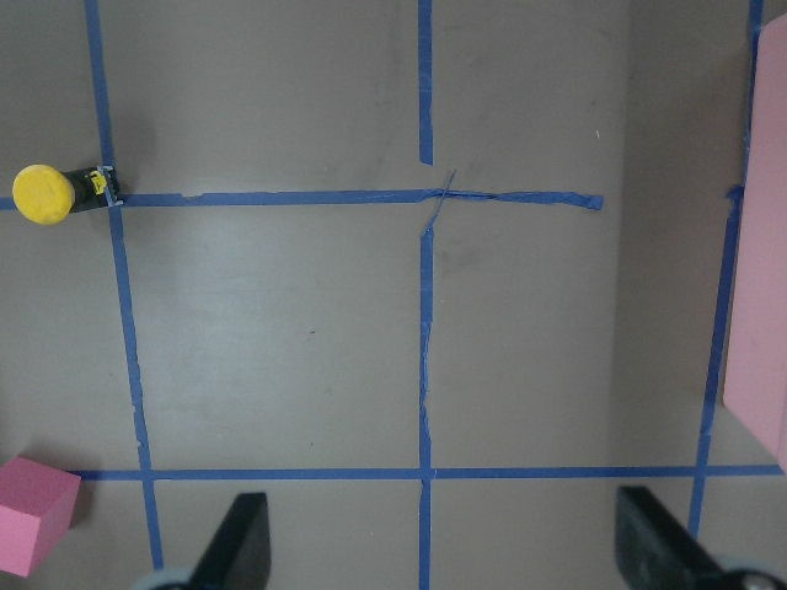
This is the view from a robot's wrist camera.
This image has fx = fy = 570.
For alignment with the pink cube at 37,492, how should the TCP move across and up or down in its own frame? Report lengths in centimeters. Left by 30.7 cm, down by 13.2 cm
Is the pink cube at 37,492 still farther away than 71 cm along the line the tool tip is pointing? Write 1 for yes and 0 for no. 0
